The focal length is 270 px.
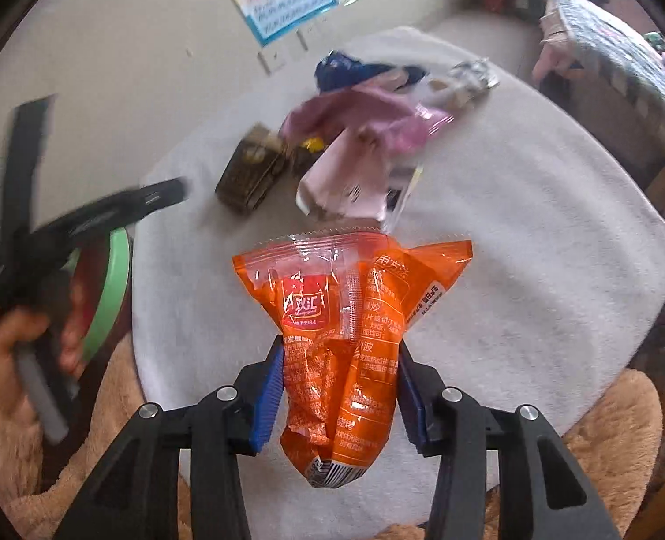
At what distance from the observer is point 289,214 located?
0.228 m

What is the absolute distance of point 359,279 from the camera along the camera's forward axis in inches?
4.39

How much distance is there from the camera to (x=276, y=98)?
12.28 inches

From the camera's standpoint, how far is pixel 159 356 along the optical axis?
219 millimetres

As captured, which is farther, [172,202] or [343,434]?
[172,202]

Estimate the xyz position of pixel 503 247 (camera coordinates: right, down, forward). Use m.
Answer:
(0.121, -0.016, 0.165)

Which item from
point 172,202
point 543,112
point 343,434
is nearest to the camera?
point 343,434

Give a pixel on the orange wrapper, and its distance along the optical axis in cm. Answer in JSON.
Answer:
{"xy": [346, 332], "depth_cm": 10.5}

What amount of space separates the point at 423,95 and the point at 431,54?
12.2 cm

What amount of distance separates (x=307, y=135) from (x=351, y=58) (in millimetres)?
124

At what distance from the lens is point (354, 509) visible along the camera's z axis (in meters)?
0.130

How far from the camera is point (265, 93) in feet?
1.079

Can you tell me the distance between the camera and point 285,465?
0.154m

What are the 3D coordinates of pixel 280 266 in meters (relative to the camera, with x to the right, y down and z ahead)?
(-0.023, -0.002, 0.116)

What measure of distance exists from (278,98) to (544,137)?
0.325 metres

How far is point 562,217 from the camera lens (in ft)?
0.508

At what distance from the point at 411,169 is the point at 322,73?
143mm

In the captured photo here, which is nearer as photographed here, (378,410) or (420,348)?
(378,410)
